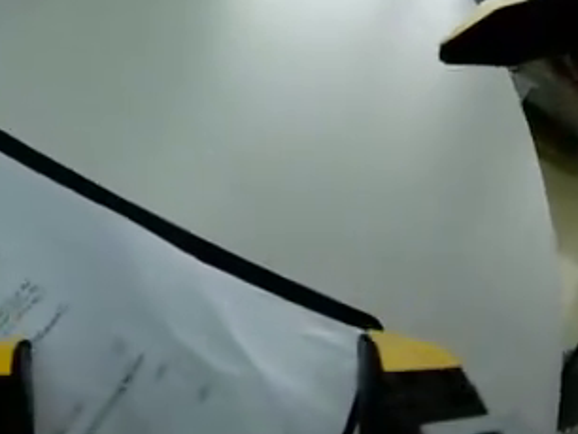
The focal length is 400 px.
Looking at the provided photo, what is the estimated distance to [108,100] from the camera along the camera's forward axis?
0.684 feet

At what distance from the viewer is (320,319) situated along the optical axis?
152mm

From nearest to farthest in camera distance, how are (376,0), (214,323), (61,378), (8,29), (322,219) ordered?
(61,378) < (214,323) < (322,219) < (8,29) < (376,0)

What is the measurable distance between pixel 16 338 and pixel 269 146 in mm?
158

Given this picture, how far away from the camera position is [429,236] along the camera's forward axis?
0.20 metres

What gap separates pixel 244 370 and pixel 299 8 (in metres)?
0.34

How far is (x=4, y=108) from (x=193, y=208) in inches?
5.33

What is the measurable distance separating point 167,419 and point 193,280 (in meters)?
0.05

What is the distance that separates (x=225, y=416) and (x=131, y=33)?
0.889 ft

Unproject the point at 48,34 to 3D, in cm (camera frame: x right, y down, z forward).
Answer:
(-18.1, -13.9, 24.0)

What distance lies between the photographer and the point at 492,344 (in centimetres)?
17.1

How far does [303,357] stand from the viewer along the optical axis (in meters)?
0.14

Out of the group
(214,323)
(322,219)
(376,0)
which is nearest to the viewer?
(214,323)

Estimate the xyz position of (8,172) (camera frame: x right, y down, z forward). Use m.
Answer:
(-0.131, -0.018, 0.153)

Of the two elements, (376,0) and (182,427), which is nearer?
(182,427)

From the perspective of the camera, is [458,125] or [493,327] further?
[458,125]

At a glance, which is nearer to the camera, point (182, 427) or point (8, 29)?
point (182, 427)

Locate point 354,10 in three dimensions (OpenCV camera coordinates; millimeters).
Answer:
(80, -216, 386)

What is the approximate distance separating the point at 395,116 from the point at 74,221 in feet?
0.70

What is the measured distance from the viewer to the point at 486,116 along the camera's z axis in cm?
30.5

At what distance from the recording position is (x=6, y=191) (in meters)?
0.15

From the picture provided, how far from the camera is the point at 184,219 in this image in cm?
17.2

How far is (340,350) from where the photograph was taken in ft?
0.47
